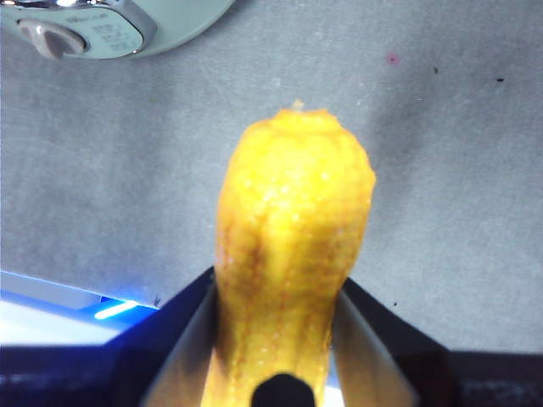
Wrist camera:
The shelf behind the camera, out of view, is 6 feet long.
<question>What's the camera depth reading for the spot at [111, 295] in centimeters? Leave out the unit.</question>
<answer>34.6</answer>
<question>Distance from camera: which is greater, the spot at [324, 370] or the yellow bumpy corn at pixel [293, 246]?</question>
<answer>spot at [324, 370]</answer>
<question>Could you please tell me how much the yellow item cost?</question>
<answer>Sorry, the photo can't show that.</answer>
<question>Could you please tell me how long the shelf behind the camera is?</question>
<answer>The shelf behind the camera is 6 feet long.</answer>
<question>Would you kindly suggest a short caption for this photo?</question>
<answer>A gripper's view over a grey tabletop with a yellow corn-like item up close.</answer>
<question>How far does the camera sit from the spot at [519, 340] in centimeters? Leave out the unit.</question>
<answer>32.3</answer>
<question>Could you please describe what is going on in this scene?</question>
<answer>A yellow, bumpy object that looks like an ear of corn is between the dark fingers of a gripper, above a grey surface. Part of a pale green item with a knob shows at the top left, and a bright blue glow is visible at the lower left.</answer>
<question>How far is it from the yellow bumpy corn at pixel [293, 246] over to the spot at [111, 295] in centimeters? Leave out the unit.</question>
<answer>30.3</answer>
